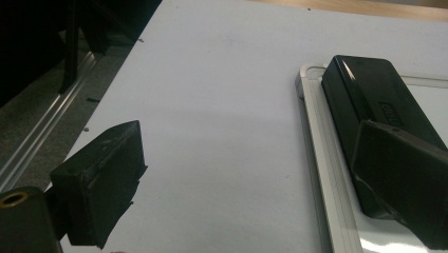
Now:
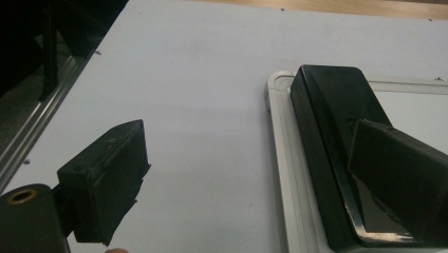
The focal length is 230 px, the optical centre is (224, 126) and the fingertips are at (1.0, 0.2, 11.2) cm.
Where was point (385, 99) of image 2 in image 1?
[415, 91]
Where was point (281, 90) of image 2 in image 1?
[313, 79]
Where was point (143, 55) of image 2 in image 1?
[182, 44]
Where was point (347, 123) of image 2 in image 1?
[379, 106]
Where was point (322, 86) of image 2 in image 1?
[355, 74]
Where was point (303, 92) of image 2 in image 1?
[337, 78]
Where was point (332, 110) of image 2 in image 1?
[365, 94]
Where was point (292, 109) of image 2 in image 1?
[323, 95]
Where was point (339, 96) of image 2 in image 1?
[372, 83]
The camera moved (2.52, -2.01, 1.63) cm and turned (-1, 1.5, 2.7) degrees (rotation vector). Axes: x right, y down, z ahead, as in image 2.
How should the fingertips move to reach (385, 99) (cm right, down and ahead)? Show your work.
In image 1: (415, 91)
Lens distortion: small
Corrected for the turn = (415, 91) rotated by (1, -1.5, -2.7) degrees = (404, 79)
Disparity in y = 79 - 99 = -20 px
Pixels from centre = 79 - 126 = -47 px
Depth = (focal length * move down - pixels from centre * move ahead) / disparity = (230 * (-2.01) - (-47) * 1.63) / (-20) = (-462.3 - (-76.61)) / (-20) = -385.69 / (-20) = 19.3 cm
Right of the camera ~ 13.7 cm
Down from the camera ~ -2.3 cm
From the fingertips = (right, down, depth) - fingertips = (13.7, -2.3, 19.3) - (1.0, 0.2, 11.2) = (12.7, -2.5, 8.1) cm
Between the fingers? no
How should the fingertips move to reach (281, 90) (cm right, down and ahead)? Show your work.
In image 1: (313, 79)
Lens distortion: small
Corrected for the turn = (313, 79) rotated by (1, -1.5, -2.7) degrees = (304, 71)
Disparity in x = 304 - 281 = 23 px
Pixels from centre = 304 - 224 = 80 px
Depth = (focal length * move right - pixels from centre * move ahead) / disparity = (230 * 2.52 - 80 * 1.63) / 23 = (579.6 - 130.4) / 23 = 449.2 / 23 = 19.5 cm
Right of the camera = (x - centre x) * depth / focal length = (281 - 224) * 19.5 / 230 = 4.8 cm
Down from the camera = (y - centre y) * depth / focal length = (90 - 126) * 19.5 / 230 = -3.1 cm
From the fingertips = (right, down, depth) - fingertips = (4.8, -3.1, 19.5) - (1.0, 0.2, 11.2) = (3.8, -3.3, 8.3) cm
Between the fingers? no
